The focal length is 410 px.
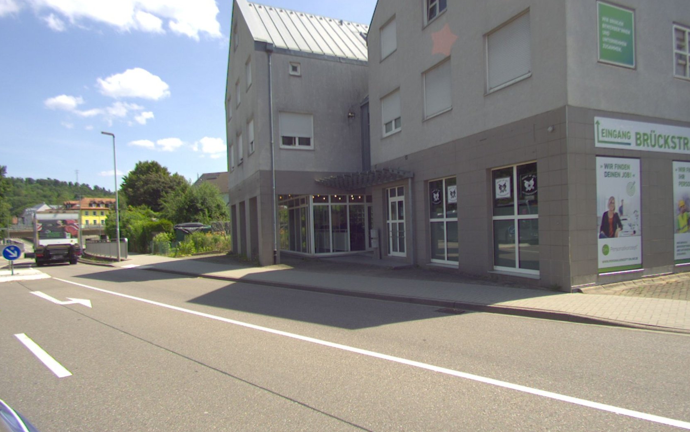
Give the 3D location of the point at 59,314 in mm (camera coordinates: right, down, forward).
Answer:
(-5775, 1946, 8361)

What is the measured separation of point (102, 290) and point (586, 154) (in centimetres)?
1332

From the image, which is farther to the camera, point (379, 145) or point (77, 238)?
point (77, 238)

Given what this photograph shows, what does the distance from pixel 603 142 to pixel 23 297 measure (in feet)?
48.6

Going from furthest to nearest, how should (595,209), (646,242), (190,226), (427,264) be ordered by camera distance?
(190,226) → (427,264) → (646,242) → (595,209)

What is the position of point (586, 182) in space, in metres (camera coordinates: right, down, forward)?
(4.93, -0.66, 8.33)

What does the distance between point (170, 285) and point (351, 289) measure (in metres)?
6.71

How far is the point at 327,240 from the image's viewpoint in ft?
65.9

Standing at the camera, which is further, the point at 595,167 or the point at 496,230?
the point at 496,230

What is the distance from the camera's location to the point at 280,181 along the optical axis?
54.2 ft

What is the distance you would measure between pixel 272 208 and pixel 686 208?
12.8m

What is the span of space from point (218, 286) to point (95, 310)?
405cm

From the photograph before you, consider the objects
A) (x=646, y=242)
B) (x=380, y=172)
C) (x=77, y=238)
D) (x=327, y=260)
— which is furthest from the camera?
(x=77, y=238)

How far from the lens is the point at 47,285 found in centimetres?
1445

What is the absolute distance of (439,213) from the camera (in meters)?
12.7

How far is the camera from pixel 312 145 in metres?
17.2

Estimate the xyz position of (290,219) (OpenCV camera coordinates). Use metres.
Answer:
(-2.68, 0.19, 20.21)

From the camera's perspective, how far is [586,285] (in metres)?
8.21

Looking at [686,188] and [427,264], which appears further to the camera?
[427,264]

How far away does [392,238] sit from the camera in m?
15.1

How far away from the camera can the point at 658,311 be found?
637cm

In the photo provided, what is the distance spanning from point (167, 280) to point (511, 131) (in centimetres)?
1228

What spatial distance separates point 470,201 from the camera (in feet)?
35.7
